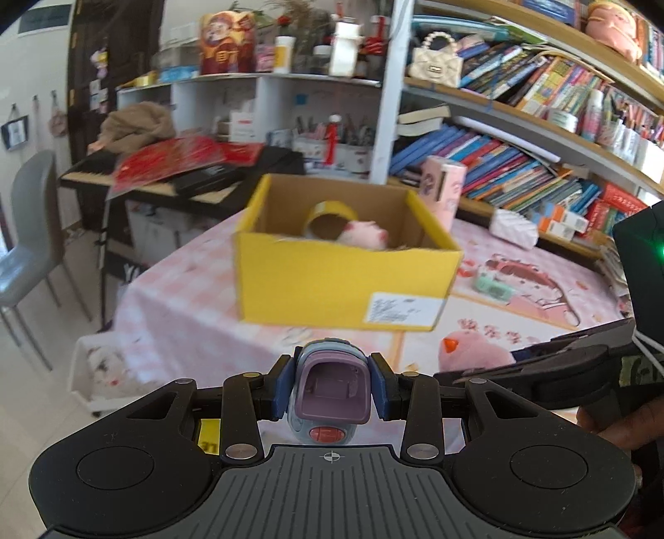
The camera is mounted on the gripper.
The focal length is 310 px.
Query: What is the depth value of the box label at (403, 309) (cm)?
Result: Around 35.0 centimeters
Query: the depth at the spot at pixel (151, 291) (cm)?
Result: Around 37.0 centimeters
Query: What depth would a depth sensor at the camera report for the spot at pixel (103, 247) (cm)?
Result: Around 105.2 centimeters
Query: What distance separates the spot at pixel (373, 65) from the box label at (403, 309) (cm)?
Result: Around 72.6 centimeters
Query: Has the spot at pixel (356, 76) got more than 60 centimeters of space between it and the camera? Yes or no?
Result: Yes
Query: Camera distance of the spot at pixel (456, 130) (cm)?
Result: Around 70.5 centimeters
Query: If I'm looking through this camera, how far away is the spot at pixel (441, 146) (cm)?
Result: Around 74.0 centimeters
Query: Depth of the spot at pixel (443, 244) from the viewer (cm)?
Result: Around 35.1 centimeters
